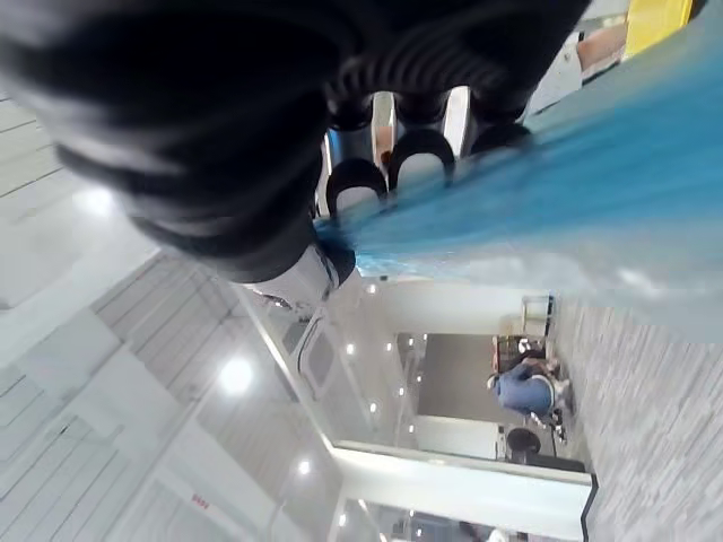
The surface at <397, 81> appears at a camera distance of 0.06 meters.
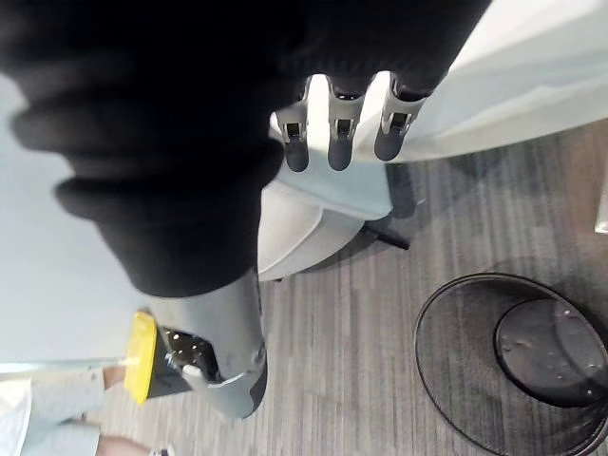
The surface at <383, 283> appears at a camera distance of 0.79 meters.
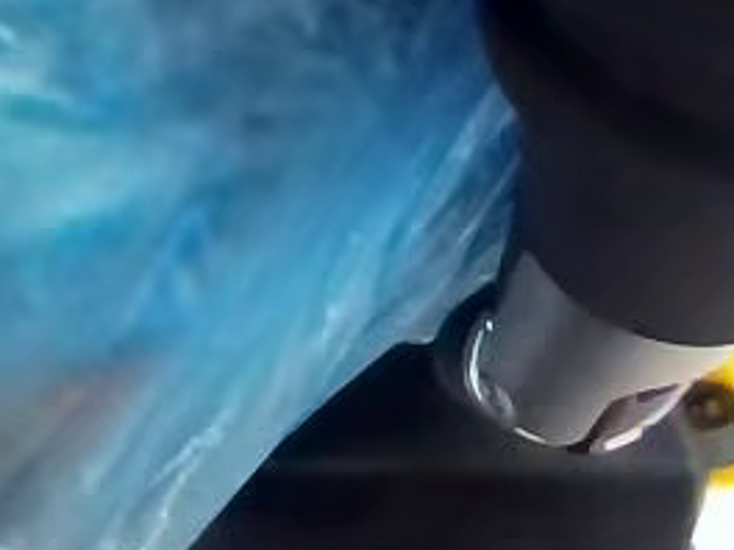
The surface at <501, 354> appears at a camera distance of 0.12 meters.
